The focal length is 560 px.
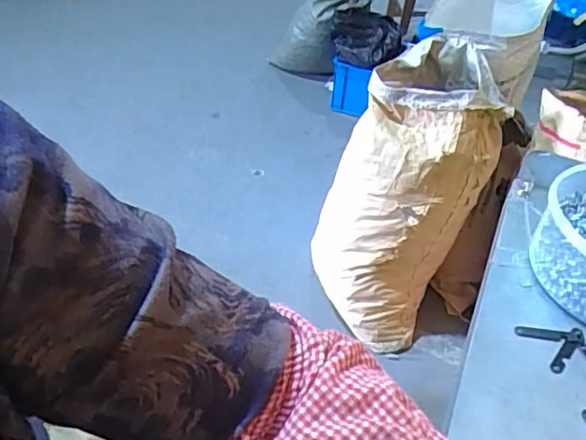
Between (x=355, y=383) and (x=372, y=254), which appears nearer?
(x=355, y=383)

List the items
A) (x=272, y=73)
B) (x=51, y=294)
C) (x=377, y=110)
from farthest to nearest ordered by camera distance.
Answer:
(x=272, y=73)
(x=377, y=110)
(x=51, y=294)

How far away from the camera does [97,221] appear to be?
0.797ft

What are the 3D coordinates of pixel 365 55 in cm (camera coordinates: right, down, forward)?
(26.6, -60.5, 206.0)

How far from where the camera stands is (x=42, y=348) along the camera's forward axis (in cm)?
22.8

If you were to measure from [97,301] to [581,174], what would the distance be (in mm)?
436

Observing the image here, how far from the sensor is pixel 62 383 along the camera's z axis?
9.60 inches

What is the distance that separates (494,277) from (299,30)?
185.9cm

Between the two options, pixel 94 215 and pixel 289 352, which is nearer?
pixel 94 215

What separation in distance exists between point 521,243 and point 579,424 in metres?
0.18

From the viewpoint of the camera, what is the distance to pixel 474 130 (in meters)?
1.16

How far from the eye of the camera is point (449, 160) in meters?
1.19

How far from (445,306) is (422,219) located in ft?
1.39

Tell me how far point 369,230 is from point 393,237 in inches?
2.26

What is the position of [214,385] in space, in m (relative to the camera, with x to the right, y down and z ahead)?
(-0.038, 0.081, 0.274)

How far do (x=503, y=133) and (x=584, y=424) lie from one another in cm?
109.7

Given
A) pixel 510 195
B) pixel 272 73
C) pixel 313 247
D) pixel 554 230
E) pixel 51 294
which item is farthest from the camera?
pixel 272 73

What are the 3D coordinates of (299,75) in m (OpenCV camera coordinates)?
(0.029, -0.592, 2.290)

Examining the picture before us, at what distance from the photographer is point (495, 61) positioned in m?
1.43

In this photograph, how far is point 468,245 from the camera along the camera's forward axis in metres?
1.53

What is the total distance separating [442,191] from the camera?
1.22 m

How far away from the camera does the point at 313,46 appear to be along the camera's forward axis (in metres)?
2.17

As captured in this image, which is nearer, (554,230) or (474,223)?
(554,230)
